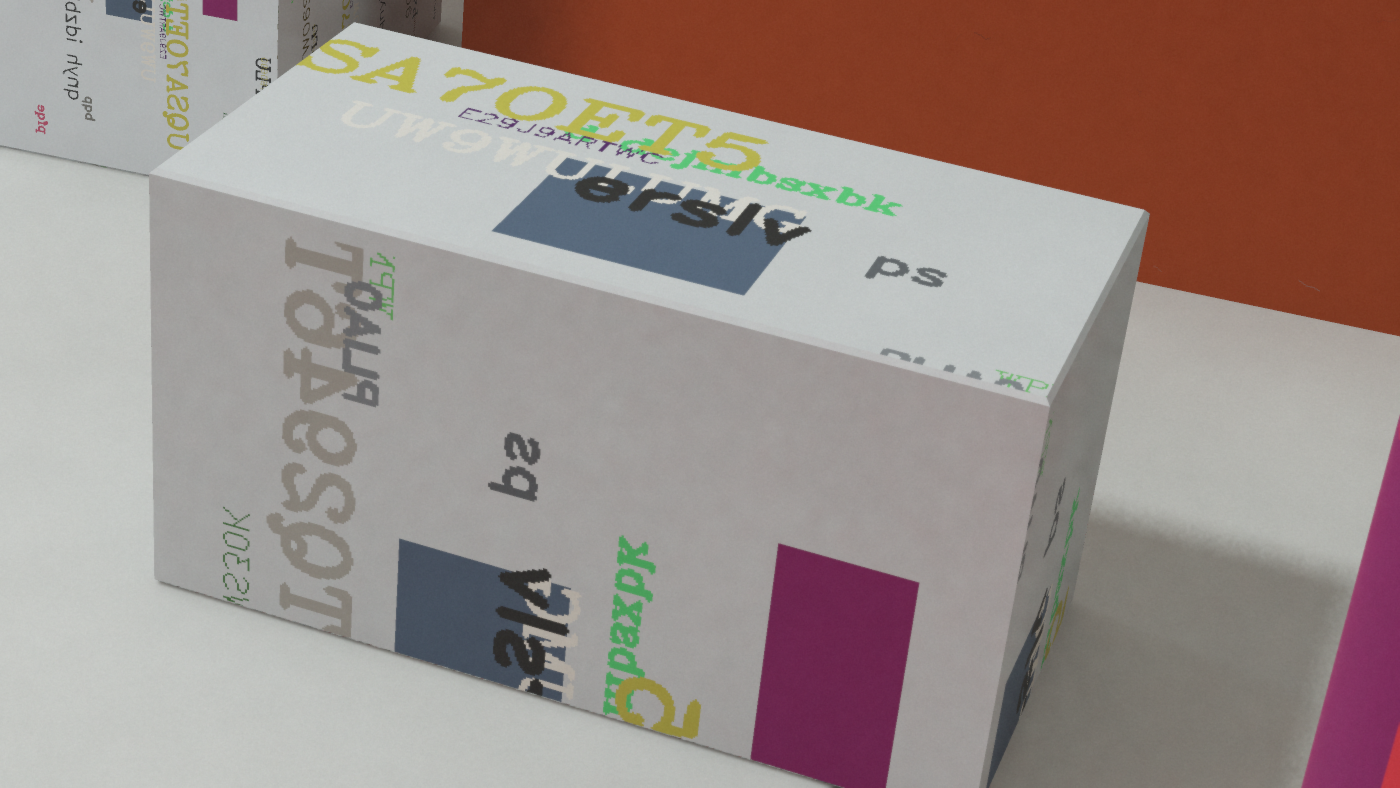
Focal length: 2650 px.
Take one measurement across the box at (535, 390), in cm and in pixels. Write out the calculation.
Actual size ≈ 14.9 cm
Edges: (151, 299), (1087, 521)
Apparent size = √((1087 - 151)² + (521 - 299)²) = 962 px
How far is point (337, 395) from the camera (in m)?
0.390
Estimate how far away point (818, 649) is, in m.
0.380
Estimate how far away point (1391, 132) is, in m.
0.513
